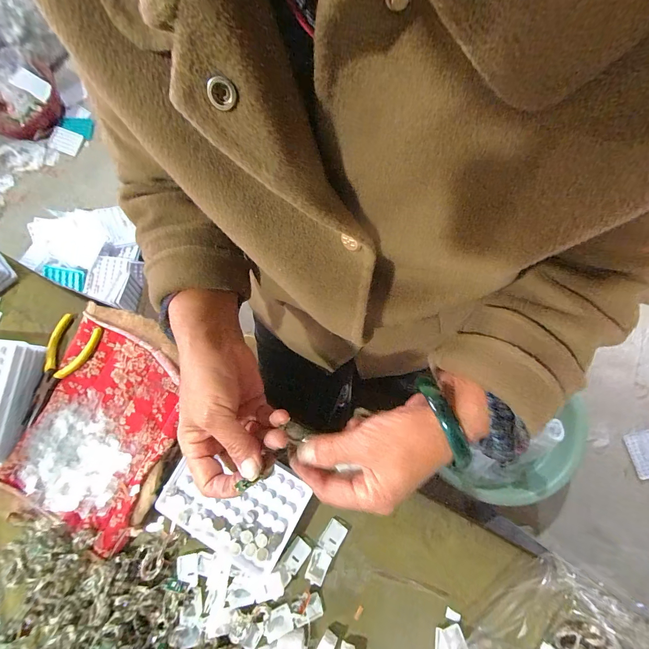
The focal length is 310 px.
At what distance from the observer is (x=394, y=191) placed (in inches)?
6.79

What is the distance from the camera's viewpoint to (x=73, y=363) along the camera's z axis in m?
0.346

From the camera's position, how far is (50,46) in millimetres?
1257

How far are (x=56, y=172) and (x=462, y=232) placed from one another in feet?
5.477

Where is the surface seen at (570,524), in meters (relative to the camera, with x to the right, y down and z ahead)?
(0.697, 0.566, 0.880)

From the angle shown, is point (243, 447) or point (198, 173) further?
point (243, 447)

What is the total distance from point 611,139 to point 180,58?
17.5 centimetres

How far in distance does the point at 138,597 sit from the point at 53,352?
0.275 m

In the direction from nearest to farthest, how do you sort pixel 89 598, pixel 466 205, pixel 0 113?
1. pixel 466 205
2. pixel 89 598
3. pixel 0 113

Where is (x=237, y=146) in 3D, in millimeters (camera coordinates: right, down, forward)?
(-37, -76, 133)

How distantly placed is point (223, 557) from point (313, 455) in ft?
0.537

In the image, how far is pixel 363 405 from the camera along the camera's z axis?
1.880 ft

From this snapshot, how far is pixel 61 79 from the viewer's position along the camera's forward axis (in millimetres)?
1272

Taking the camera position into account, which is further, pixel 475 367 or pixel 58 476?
pixel 58 476

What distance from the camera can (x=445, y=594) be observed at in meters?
0.302

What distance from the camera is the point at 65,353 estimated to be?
1.169ft

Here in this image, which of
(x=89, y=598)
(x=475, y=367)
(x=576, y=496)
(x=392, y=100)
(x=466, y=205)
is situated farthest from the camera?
(x=576, y=496)

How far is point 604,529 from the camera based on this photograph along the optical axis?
85.9cm

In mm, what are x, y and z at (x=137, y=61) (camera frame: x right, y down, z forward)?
(-94, -132, 156)

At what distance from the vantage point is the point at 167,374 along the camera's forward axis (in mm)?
344

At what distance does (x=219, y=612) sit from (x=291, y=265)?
337 mm

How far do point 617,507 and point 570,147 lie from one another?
3.940ft

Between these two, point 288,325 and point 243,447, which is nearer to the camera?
point 243,447
